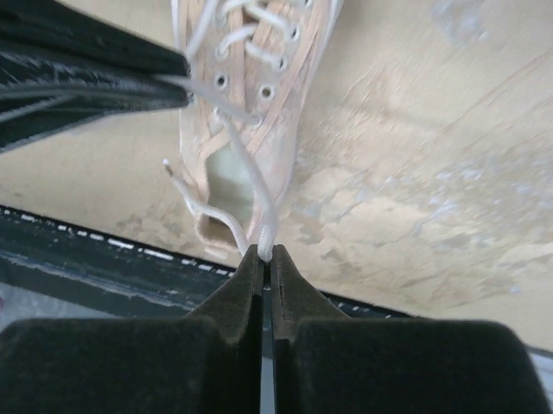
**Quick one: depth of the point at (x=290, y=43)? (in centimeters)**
I'd say 19 cm.

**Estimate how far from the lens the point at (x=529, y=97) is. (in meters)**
0.24 m from the camera.

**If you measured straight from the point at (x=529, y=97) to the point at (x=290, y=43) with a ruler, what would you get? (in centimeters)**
About 16 cm, straight-line.

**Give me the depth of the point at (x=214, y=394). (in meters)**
0.04 m or so.

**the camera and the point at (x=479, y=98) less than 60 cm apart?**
yes

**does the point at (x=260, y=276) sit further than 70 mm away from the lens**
yes

